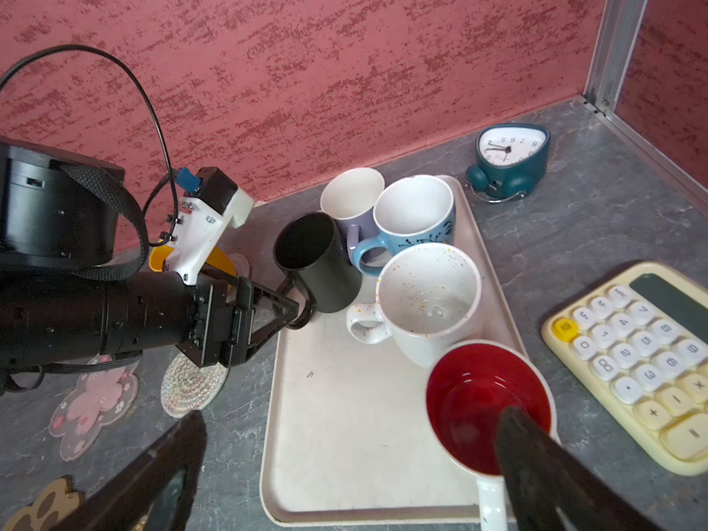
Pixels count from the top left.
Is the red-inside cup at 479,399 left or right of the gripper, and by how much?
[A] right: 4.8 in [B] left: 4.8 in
A
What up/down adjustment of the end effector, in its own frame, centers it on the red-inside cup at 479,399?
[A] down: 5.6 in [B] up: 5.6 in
A
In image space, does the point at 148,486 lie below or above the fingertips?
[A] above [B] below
B
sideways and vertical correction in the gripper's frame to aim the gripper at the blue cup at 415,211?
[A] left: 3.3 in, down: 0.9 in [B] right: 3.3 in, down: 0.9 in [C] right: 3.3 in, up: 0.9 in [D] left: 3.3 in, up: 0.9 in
B
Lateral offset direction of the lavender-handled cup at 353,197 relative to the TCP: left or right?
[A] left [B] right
B
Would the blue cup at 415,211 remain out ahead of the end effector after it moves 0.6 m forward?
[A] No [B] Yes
A
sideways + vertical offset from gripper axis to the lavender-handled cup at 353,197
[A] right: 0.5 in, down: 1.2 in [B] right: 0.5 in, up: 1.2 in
A
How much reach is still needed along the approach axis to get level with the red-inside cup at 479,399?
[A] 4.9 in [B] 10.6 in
A
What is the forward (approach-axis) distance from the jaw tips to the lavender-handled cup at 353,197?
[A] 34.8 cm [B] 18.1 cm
A
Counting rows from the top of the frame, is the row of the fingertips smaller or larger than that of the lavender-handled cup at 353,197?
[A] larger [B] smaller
A
